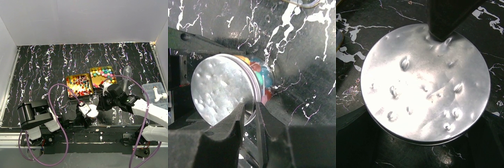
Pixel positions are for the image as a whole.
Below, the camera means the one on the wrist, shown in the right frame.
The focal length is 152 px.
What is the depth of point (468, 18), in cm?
20.0
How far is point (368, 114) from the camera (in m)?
0.101
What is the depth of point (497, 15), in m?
0.205
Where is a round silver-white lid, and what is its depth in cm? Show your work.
Location: (426, 84)
Opposite edges: (362, 67), (487, 103)
Size in the image = sqrt((487 - 362)**2 + (103 - 67)**2) = 130 px
Actual size ~ 7.9 cm
Depth = focal length * actual size / size in the image = 152 * 7.9 / 130 = 9.2 cm
